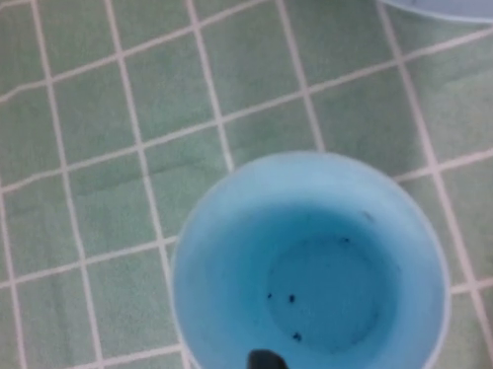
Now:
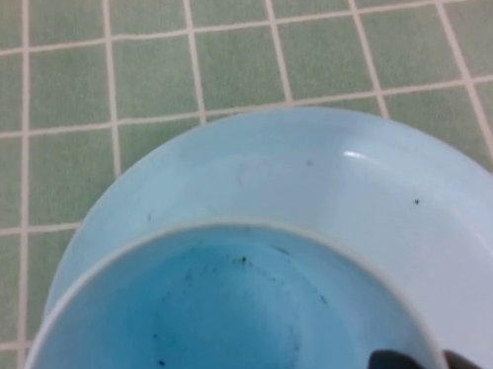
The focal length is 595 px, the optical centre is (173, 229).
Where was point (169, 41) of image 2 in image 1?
out of view
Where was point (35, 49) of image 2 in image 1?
out of view
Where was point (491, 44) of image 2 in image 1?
out of view
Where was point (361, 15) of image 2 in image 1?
out of view
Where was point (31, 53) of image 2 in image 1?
out of view
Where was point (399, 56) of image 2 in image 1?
out of view
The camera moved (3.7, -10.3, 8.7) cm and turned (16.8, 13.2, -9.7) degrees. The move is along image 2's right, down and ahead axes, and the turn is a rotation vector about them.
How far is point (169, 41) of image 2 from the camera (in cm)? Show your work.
Same point in image 1: out of view, so can't triangulate
Depth: about 28.0 cm
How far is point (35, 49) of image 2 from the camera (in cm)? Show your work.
Same point in image 1: out of view, so can't triangulate
Depth: about 28.2 cm
